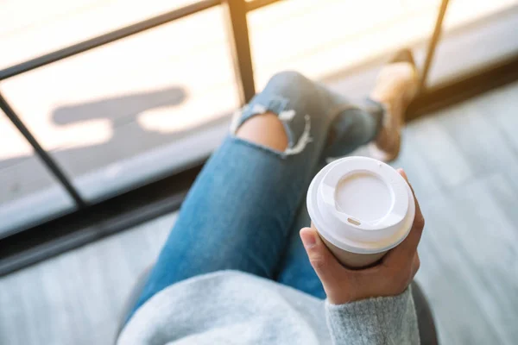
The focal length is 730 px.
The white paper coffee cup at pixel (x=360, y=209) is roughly 88 millimeters across.
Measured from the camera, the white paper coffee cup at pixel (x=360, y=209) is 612 millimeters away.
